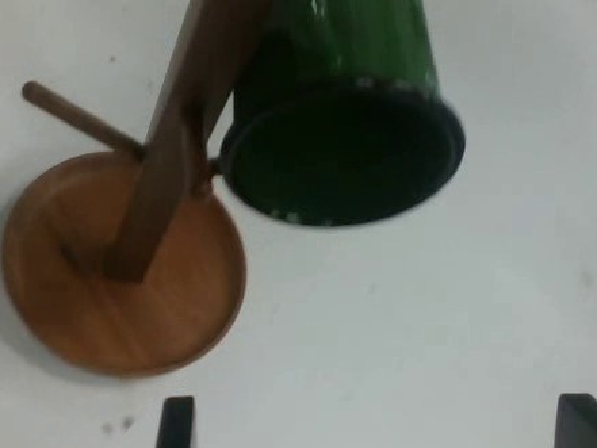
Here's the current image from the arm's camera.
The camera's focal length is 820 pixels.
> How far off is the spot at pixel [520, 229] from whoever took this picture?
roughly 62.9 centimetres
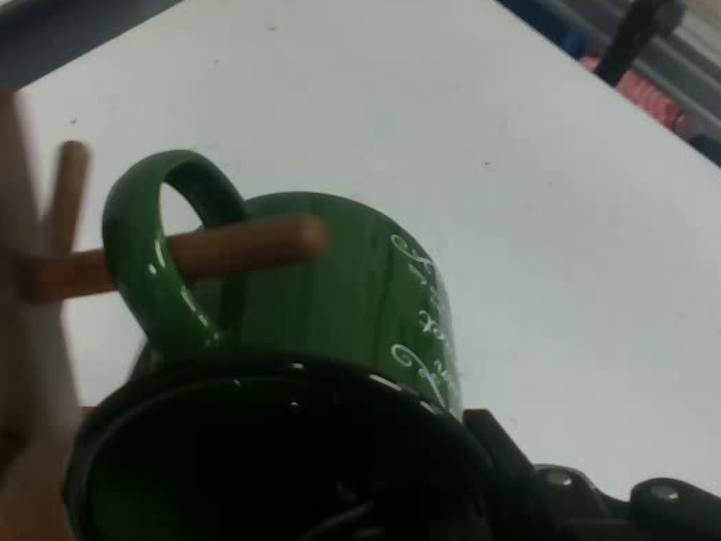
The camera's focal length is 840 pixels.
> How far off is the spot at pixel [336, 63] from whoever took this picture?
roughly 60.8 centimetres
